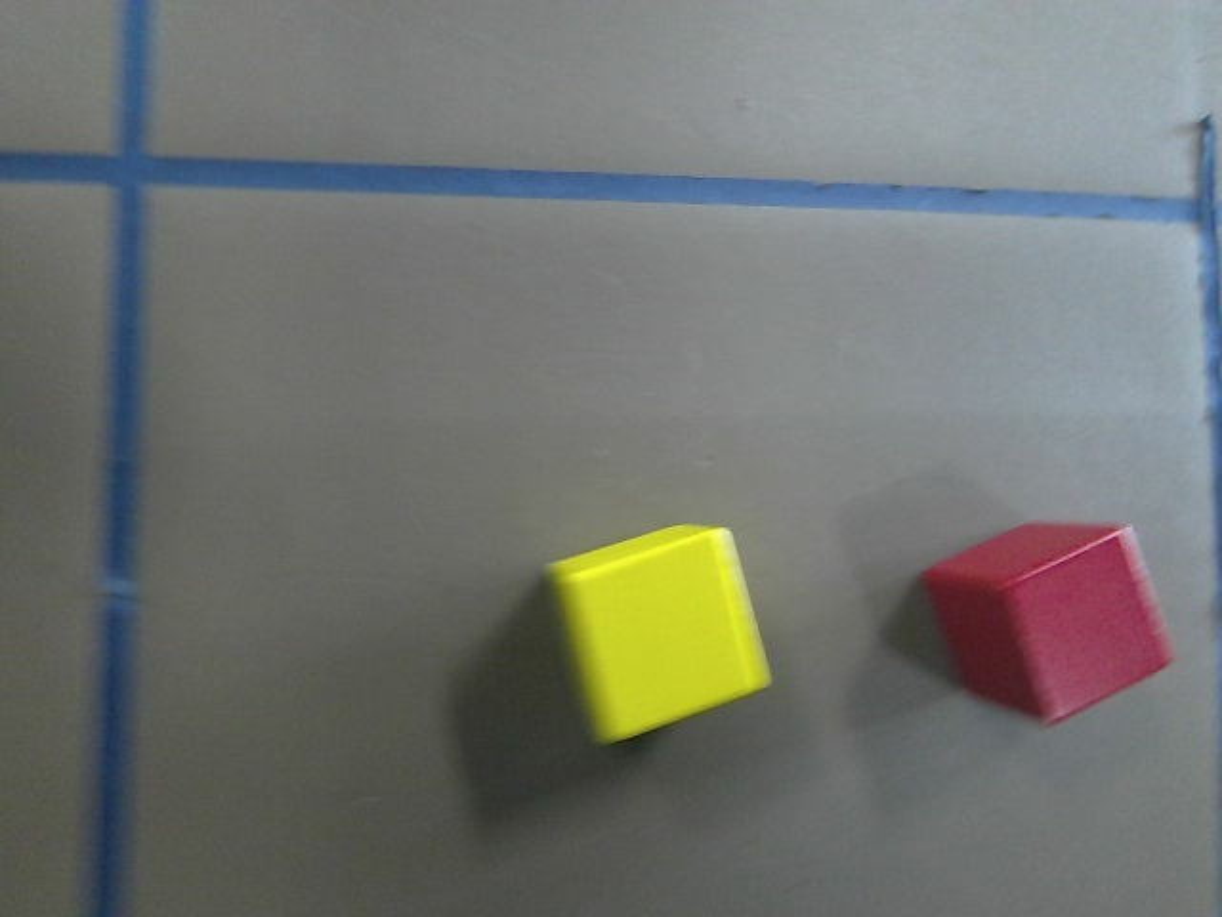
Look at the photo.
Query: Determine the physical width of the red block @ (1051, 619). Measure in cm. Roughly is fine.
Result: 7
